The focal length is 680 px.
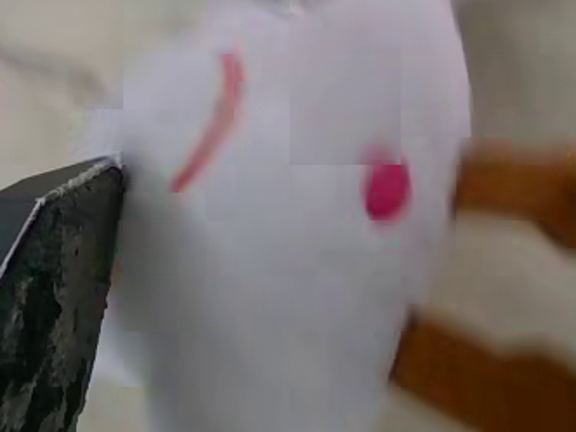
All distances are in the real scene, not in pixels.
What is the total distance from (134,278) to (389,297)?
0.036 metres

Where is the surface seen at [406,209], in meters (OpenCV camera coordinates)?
(0.016, -0.001, 0.092)

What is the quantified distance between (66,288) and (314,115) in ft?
0.123

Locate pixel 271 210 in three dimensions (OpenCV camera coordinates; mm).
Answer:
(-2, -1, 93)

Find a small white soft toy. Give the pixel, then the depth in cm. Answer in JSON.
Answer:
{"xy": [290, 240], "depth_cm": 9.3}

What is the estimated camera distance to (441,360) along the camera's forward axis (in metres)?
0.100

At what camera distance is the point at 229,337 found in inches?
3.75

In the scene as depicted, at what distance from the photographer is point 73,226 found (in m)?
0.081

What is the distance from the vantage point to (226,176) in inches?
3.75

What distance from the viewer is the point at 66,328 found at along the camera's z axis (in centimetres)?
7.8

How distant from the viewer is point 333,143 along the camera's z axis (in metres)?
0.089

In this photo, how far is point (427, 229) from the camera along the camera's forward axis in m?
0.096

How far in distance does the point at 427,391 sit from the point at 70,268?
2.03 inches

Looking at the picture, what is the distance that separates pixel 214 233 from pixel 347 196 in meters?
0.019

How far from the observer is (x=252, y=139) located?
9.4cm
